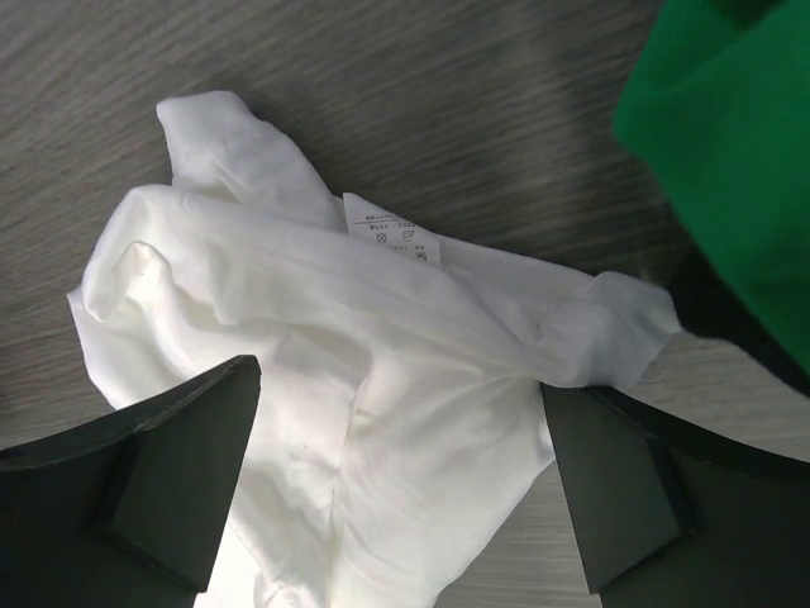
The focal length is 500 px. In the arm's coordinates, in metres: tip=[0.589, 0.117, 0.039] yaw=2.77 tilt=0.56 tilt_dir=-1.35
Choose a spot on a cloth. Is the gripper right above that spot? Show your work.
Cloth: at (400, 442)
Going straight down, the gripper lands at: (397, 363)
Offset right in the picture ≈ 0.007 m
Offset up in the picture ≈ -0.013 m
Picture right, in the arm's axes = (cos(yaw), sin(yaw)) = (cos(2.77), sin(2.77)) = (-0.932, 0.363)
Picture up, in the arm's axes = (-sin(yaw), cos(yaw)) = (-0.363, -0.932)
Move = offset right × picture right + offset up × picture up = 0.007 × (-0.932, 0.363) + (-0.013) × (-0.363, -0.932) = (-0.002, 0.015) m
Target = tip + move = (0.589, 0.117) + (-0.002, 0.015) = (0.587, 0.132) m
Distance to move = √((-0.002)² + 0.015²) = 0.015 m
Lined up (within 0.02 m)? 0.015 < 0.02, so yes
